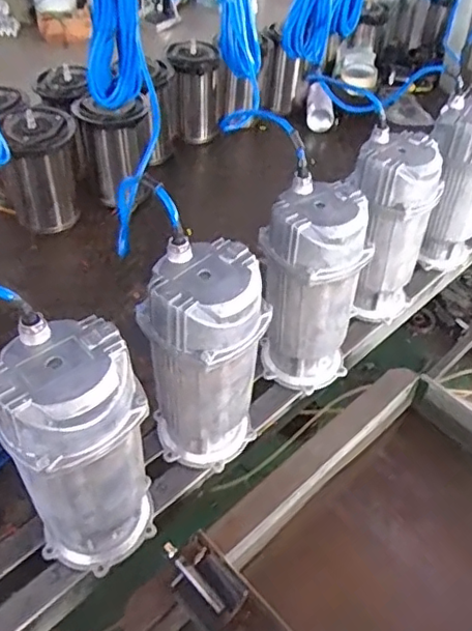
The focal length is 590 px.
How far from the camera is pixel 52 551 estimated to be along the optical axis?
28.21 inches

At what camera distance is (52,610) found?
69.0 centimetres

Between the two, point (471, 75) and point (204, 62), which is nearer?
point (204, 62)

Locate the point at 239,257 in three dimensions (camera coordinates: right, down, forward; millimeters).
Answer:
(5, -65, 650)

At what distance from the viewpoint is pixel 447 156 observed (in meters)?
0.946

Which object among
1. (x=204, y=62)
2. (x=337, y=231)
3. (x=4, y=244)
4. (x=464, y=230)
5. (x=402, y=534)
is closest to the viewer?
(x=337, y=231)

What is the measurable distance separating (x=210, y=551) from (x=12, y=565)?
23.3 cm

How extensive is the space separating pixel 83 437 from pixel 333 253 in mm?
366

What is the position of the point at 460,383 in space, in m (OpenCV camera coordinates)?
(0.747, 0.225, 1.937)

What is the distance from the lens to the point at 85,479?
22.49 inches

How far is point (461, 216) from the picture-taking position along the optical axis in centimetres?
101.5

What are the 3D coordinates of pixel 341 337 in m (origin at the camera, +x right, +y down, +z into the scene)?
(0.155, 0.031, 0.856)

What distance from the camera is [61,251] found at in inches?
45.88

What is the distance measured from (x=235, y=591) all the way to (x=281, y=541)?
0.876 feet

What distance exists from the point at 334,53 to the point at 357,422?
1.113 meters

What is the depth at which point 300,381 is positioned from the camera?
0.898 meters

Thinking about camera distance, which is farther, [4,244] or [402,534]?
[4,244]

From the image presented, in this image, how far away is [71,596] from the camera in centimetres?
70.4

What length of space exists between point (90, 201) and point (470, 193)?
739 mm

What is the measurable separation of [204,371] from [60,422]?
168 millimetres

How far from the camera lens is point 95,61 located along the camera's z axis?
81.8 cm

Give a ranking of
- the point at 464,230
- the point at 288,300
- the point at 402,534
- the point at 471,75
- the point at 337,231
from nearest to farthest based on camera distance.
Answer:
the point at 337,231, the point at 288,300, the point at 402,534, the point at 464,230, the point at 471,75

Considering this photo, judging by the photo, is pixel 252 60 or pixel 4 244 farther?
pixel 4 244
